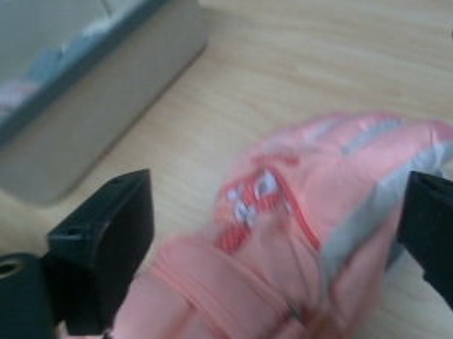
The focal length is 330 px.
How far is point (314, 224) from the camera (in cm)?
13.7
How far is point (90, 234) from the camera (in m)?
0.065
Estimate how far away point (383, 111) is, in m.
0.271
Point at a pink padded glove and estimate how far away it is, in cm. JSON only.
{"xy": [257, 287], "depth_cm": 12.1}
